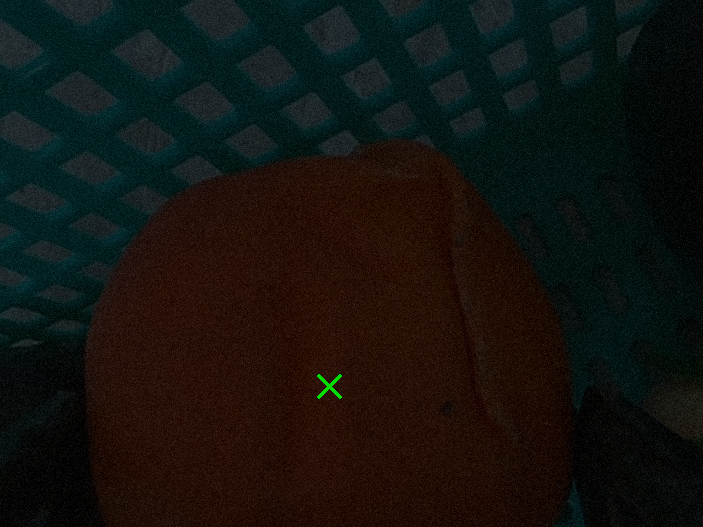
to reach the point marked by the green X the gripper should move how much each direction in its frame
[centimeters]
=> left: 0.1 centimetres; up: 1.6 centimetres; back: 0.9 centimetres
